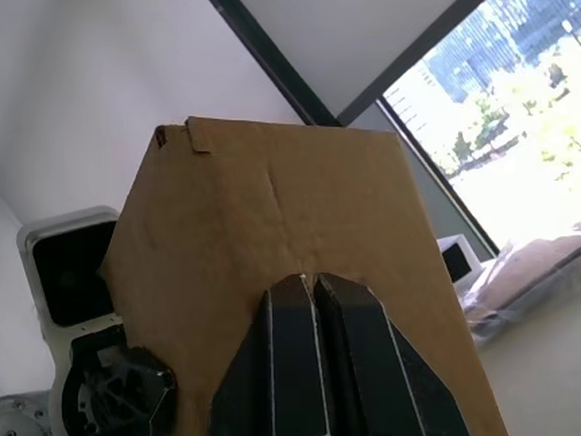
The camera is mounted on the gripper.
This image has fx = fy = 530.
Query: depth of the spot at x=360, y=421
Answer in m.
Result: 0.061
Query: From the camera, how far is the spot at x=277, y=247, in m?
Result: 0.107
Query: Give me the depth of the spot at x=329, y=357. Answer in m.
Result: 0.074
Query: How much distance separates the camera from the spot at x=330, y=402, in m?
Result: 0.066
Query: Compute the depth of the spot at x=259, y=142 in camera coordinates. Answer in m.
Result: 0.117
Query: Which object, the spot at x=59, y=344 or the spot at x=336, y=363, has more distance to the camera?
Result: spot at x=59, y=344
Query: Can you estimate how far the spot at x=330, y=402 is from the spot at x=259, y=142, in m?
Result: 0.066
Query: need distance the spot at x=59, y=344 to the spot at x=277, y=247
Answer in m.
Result: 0.146
